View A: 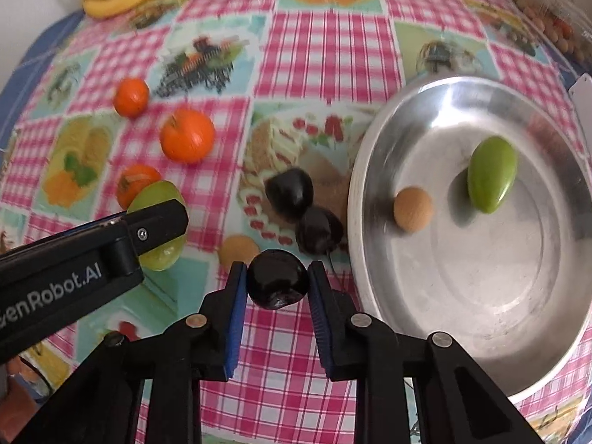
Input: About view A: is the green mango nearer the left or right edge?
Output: right
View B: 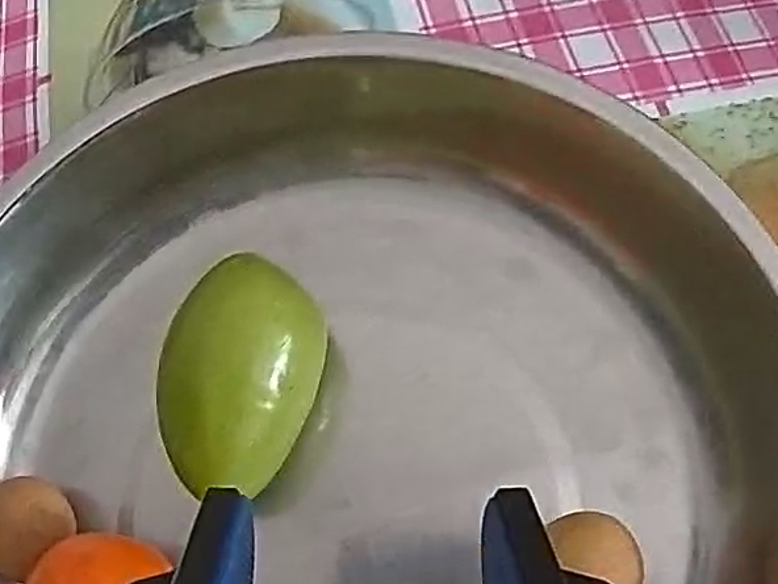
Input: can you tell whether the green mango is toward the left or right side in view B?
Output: left
